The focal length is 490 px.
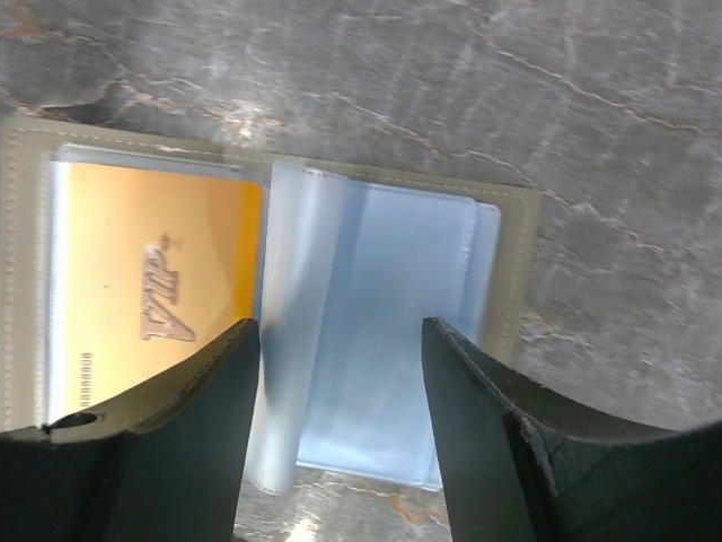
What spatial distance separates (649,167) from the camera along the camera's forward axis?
0.151 metres

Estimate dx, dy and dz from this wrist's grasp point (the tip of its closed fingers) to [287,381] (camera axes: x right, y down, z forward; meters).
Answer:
(-0.019, 0.019, 0.012)

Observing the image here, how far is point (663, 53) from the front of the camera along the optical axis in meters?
0.145

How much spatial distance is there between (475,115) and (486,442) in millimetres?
103

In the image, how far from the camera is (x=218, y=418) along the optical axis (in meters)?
0.100

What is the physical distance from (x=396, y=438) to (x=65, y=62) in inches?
6.47

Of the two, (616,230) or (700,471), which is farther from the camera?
(616,230)

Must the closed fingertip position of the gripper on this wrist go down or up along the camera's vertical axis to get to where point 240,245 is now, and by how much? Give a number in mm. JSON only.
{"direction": "up", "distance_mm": 25}

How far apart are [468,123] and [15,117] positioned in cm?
14.9

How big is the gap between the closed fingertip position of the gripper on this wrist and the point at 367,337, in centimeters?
1.2

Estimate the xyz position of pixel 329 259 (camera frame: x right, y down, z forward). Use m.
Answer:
(-0.010, -0.004, 0.153)

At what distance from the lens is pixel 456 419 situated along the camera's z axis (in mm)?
107

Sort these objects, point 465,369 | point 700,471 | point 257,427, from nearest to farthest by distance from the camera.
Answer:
point 700,471 → point 465,369 → point 257,427

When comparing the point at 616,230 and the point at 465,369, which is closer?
the point at 465,369

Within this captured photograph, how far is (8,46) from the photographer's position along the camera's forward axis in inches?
6.04

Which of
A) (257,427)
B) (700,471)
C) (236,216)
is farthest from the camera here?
(257,427)

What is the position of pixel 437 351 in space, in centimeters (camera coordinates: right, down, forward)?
(2.0, 2.1, 12.8)

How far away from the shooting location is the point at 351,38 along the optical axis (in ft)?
0.487

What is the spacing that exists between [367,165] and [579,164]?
0.065 meters

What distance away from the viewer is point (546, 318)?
161mm

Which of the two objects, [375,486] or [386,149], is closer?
[386,149]

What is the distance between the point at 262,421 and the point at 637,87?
159 millimetres

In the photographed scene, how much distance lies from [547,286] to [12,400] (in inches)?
7.07

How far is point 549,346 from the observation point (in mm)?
162

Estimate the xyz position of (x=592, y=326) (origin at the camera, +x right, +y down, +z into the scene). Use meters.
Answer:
(0.075, 0.018, 0.160)

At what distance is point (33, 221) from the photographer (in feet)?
0.465

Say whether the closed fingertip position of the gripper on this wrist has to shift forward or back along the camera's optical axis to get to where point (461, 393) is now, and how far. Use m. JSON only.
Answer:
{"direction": "back", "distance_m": 0.047}
